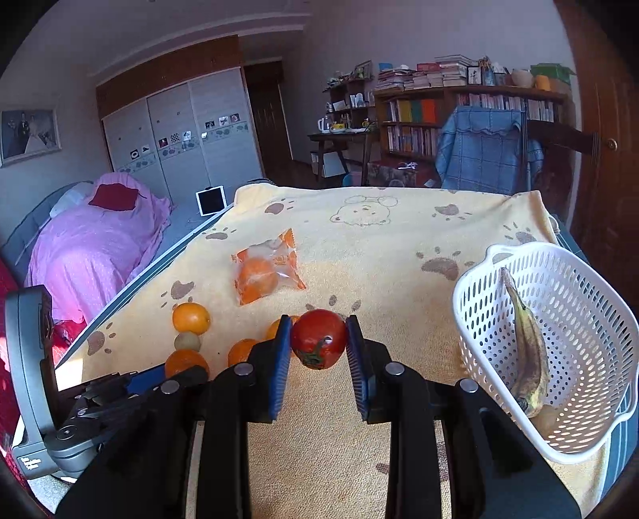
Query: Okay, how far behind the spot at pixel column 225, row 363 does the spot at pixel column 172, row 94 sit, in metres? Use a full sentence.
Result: The depth gap between the spot at pixel column 225, row 363 and the farther spot at pixel column 172, row 94 is 2.34 m.
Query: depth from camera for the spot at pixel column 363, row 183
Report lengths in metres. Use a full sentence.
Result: From the viewpoint of this photo, the spot at pixel column 363, row 183 is 2.07 m away.
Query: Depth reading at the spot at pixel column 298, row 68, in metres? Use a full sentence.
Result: The camera depth at the spot at pixel column 298, row 68 is 3.39 m.
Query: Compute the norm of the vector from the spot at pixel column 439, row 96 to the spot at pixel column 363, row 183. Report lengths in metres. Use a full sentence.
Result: In the real scene, the spot at pixel column 439, row 96 and the spot at pixel column 363, row 183 are separated by 1.03 m, point to point.
